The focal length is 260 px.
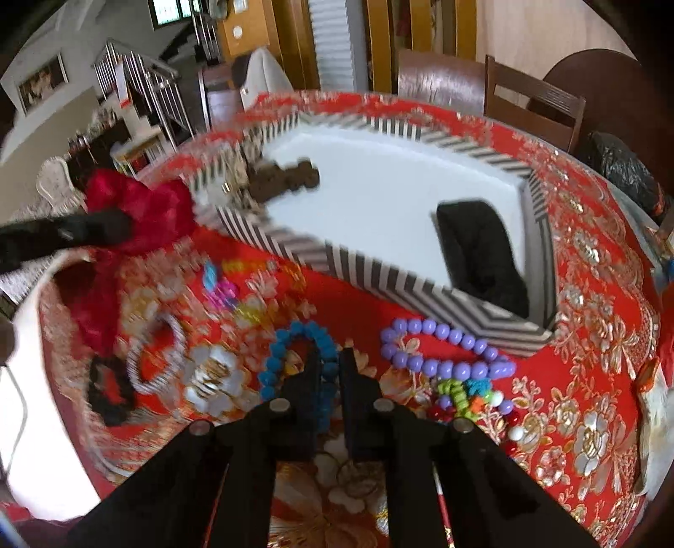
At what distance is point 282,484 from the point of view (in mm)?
108

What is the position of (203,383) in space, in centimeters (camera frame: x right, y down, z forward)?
(-7.9, 6.1, 14.6)

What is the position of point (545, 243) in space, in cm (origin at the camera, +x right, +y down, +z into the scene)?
(17.5, -3.6, 14.7)

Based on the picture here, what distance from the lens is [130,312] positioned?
0.609 ft

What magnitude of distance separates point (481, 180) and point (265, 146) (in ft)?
0.90

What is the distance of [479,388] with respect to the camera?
0.11 meters

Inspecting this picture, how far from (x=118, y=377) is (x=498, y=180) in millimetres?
428

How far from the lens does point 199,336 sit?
167 millimetres

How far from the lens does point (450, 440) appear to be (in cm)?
6.2

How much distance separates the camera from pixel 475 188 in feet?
0.76

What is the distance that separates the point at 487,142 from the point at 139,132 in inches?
132.50

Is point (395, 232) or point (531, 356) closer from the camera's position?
point (531, 356)

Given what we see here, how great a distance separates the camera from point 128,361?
0.508ft

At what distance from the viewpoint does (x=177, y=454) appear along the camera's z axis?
5.3 cm

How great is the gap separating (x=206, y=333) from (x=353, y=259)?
0.373 feet

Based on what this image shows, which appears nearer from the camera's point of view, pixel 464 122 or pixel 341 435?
pixel 341 435

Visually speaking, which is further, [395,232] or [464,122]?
[464,122]
